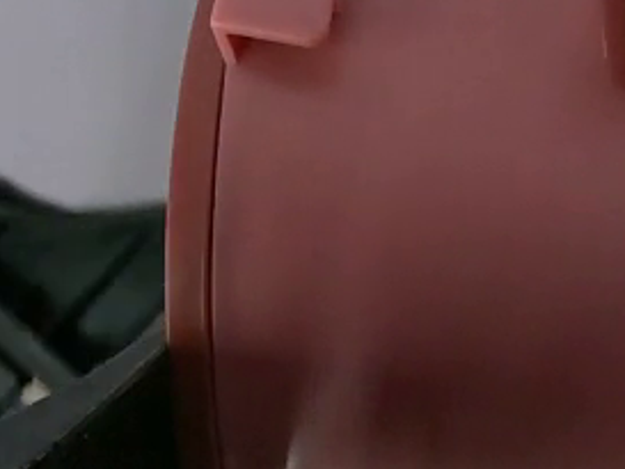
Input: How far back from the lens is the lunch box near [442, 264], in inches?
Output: Approximately 4.5 in
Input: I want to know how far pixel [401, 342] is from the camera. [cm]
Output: Approximately 11.6 cm
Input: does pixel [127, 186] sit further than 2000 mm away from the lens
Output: No
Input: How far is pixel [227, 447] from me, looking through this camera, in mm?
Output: Approximately 126 mm
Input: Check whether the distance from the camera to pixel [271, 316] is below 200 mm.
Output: Yes
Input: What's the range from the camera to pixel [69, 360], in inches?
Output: Approximately 12.5 in
